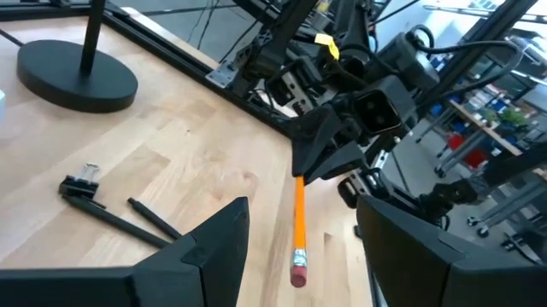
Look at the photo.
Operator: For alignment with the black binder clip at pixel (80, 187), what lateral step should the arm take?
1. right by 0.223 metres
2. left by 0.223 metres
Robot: 2
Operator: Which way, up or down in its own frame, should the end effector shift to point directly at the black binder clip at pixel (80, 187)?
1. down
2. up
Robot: 1
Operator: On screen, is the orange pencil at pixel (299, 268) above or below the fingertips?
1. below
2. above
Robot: 1
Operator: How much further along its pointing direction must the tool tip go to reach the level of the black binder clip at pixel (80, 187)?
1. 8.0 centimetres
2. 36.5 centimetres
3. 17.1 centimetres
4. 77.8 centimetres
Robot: 3
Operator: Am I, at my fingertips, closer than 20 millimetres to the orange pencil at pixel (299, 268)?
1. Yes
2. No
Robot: 2
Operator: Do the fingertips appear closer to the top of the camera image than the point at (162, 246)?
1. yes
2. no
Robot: 1
